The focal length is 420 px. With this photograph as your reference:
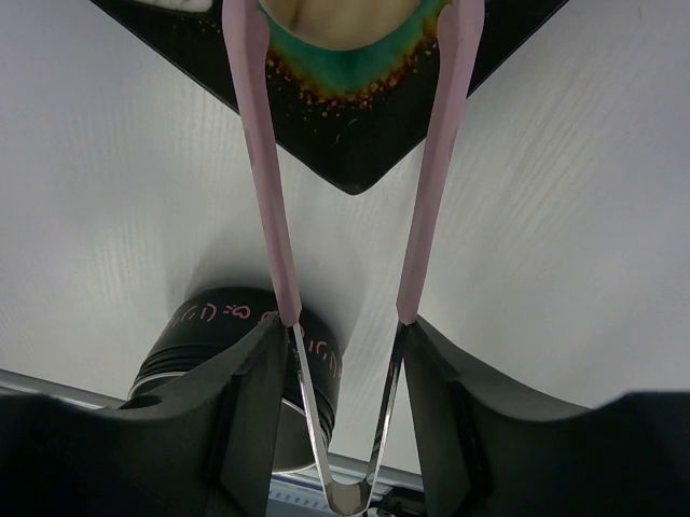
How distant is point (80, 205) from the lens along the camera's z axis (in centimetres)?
22.9

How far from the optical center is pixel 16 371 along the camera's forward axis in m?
0.373

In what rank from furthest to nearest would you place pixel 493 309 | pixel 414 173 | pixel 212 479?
pixel 493 309, pixel 414 173, pixel 212 479

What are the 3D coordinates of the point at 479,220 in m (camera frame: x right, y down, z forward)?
(0.062, -0.020, 0.201)

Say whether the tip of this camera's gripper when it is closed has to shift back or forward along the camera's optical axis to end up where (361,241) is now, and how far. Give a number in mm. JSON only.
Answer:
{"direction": "forward", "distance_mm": 71}

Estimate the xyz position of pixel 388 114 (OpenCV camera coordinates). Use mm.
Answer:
(14, -54, 153)

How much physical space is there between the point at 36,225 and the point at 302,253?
6.28 inches

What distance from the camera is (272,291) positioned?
25.3 cm

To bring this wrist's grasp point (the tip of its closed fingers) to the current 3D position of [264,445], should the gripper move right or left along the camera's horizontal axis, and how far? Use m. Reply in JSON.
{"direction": "left", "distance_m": 0.020}

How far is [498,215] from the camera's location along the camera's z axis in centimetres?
19.9

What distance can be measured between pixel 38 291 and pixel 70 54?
18.5cm

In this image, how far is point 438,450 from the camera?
0.306 feet

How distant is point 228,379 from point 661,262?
0.702ft

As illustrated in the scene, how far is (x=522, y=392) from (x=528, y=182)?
0.132m

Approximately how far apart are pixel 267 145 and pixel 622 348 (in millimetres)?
243

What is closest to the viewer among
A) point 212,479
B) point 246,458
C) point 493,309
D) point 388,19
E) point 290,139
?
point 212,479

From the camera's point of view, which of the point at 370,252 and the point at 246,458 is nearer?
the point at 246,458

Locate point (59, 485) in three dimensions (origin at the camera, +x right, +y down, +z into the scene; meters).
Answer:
(-0.026, 0.020, 0.038)

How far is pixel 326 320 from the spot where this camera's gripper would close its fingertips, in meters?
0.119

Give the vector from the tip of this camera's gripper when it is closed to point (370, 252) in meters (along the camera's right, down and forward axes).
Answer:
(0.013, -0.025, 0.075)

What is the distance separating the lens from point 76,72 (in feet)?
0.587

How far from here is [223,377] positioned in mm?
85

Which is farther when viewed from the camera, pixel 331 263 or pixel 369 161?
pixel 331 263

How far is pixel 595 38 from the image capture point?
145 millimetres

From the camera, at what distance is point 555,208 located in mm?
192

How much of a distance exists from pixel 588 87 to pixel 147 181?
7.92 inches

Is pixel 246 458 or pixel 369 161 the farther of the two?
pixel 369 161
